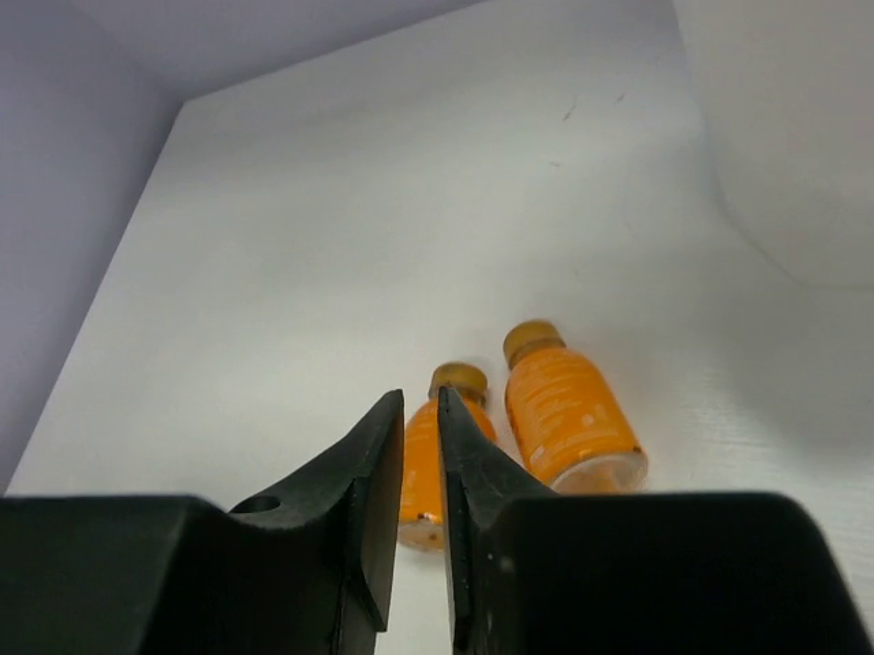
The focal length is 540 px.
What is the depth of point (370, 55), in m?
0.644
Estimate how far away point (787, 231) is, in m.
0.291
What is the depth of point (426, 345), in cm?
42.8
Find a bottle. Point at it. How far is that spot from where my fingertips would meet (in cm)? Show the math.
Where the fingertips would meet: at (420, 401), depth ~ 14.9 cm
Bottle: at (575, 437), depth ~ 27.4 cm
Forward = object depth - fingertip depth = 27.4 - 14.9 = 12.5 cm
Right of the fingertips ~ 7.4 cm
Down from the fingertips ~ 3.5 cm
Distance = sqrt(forward**2 + right**2 + down**2) = sqrt(12.5**2 + 7.4**2 + 3.5**2) = 14.9 cm
